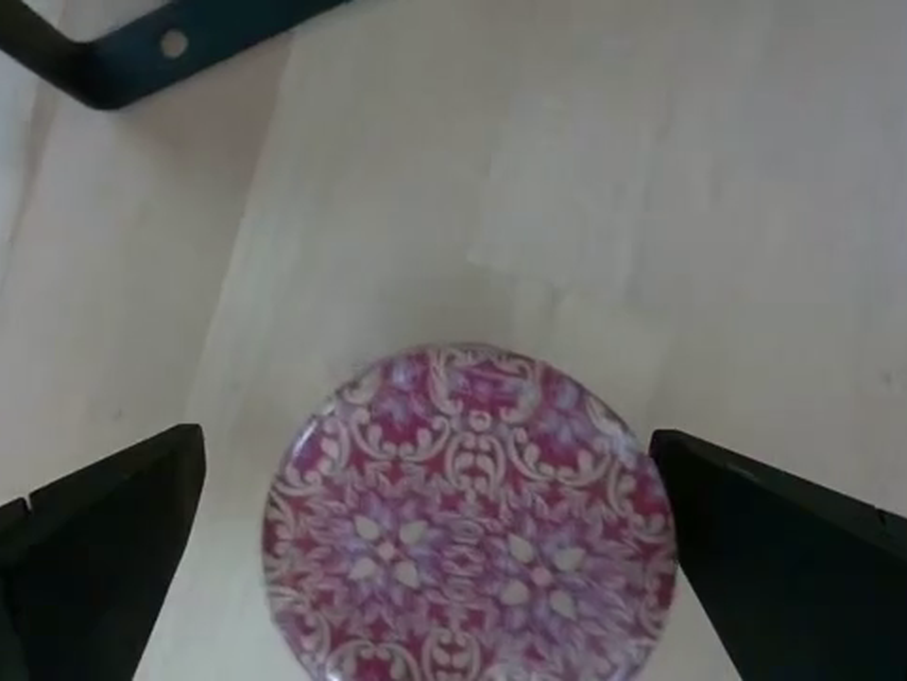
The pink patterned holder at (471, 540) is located 23 mm from the end effector's fingertips.
